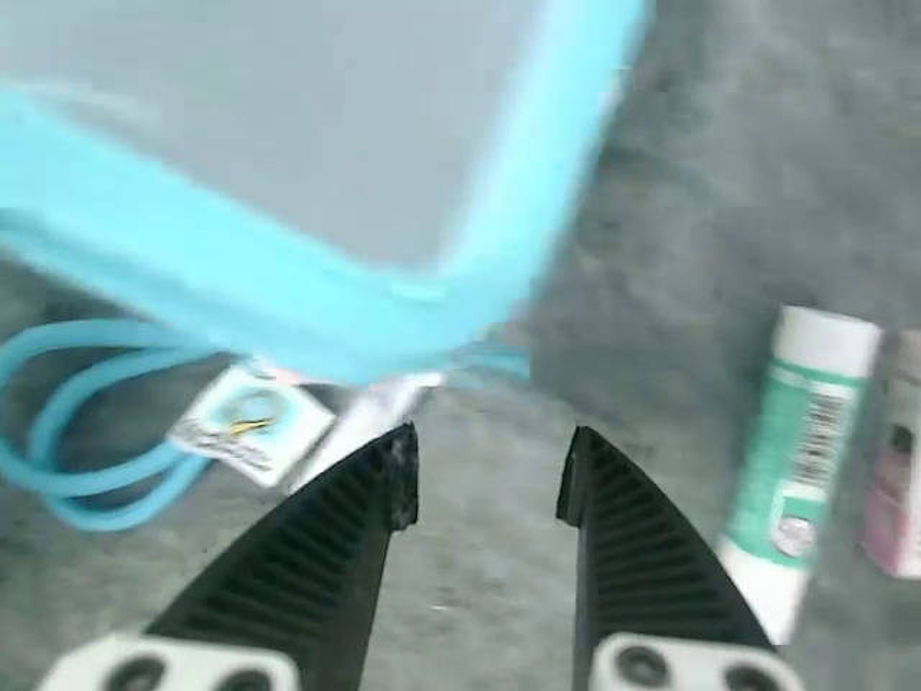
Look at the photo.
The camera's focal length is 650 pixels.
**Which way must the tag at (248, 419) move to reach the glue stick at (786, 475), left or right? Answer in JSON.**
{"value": "right"}

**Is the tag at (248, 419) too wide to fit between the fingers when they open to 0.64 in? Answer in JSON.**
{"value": true}

